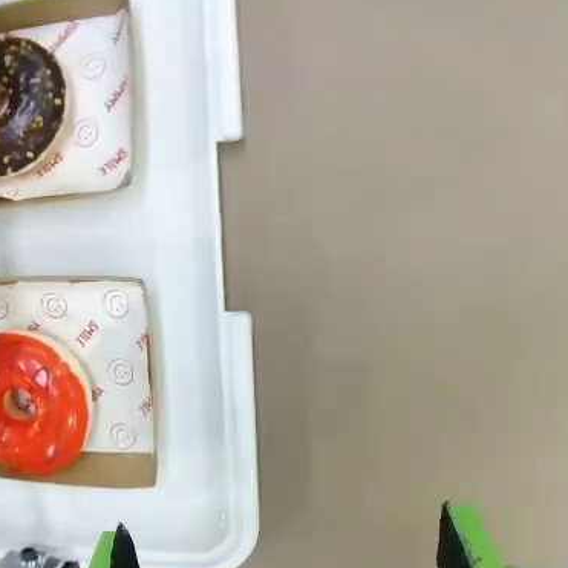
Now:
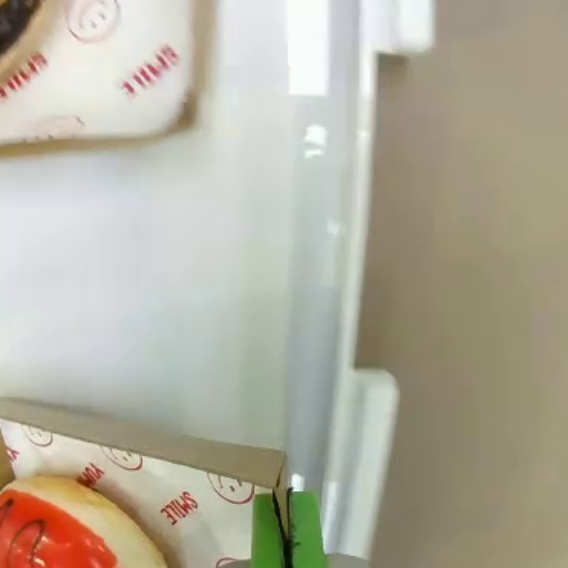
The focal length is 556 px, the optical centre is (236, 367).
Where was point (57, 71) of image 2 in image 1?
[67, 162]
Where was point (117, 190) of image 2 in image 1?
[98, 224]
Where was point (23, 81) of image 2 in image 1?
[51, 167]
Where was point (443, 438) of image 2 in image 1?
[297, 364]
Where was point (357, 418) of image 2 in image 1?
[228, 338]
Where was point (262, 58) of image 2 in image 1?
[168, 152]
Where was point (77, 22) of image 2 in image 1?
[77, 136]
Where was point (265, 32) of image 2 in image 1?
[169, 138]
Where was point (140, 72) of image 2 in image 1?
[108, 162]
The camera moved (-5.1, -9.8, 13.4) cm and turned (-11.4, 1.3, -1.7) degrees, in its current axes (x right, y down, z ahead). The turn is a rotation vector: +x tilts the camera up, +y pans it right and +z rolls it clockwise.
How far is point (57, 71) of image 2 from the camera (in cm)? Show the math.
Match in image 1: (67, 162)
Lens distortion: too large to triangulate
Estimated depth ≈ 14.8 cm
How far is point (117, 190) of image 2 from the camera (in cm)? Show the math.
Match in image 1: (98, 224)
Lens distortion: too large to triangulate
Estimated depth ≈ 17.1 cm
